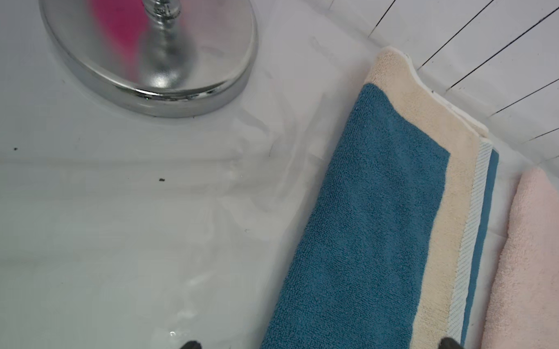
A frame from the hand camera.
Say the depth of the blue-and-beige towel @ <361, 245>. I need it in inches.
9.1 in
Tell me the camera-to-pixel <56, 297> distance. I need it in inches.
6.8 in
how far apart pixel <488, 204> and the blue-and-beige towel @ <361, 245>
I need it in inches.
7.5 in
